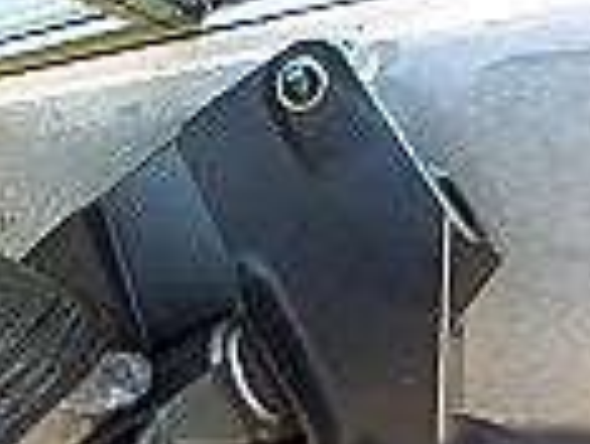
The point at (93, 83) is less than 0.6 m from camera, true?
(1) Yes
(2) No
(2)
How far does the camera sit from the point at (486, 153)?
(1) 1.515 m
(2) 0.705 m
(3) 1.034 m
(2)
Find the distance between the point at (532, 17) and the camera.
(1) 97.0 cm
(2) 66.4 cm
(2)
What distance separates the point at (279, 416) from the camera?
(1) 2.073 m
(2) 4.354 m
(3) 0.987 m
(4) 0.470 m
(4)
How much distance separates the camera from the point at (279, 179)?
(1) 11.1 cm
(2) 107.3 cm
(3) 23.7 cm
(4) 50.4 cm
(4)
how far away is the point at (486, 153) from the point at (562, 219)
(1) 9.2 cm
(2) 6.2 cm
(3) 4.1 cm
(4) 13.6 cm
(4)
